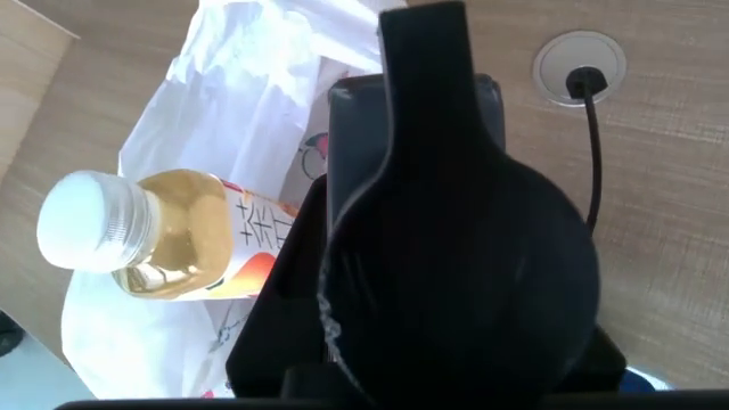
> What depth would a depth sensor at the camera report for point (680,49)? Use a full sentence.
Point (680,49) is at a depth of 9.6 inches.
> Report the depth value at point (674,377). Use a full sentence.
The distance from the camera to point (674,377) comes out to 7.8 inches.
> Please determine how far apart point (691,214) and point (680,49) are. Use a full sentence.
The distance separating point (691,214) and point (680,49) is roughly 4.5 inches.
> Find the real distance, not the image one, between point (156,199) and point (617,261). Use a full sentence.
From point (156,199) to point (617,261) it is 10.3 inches.
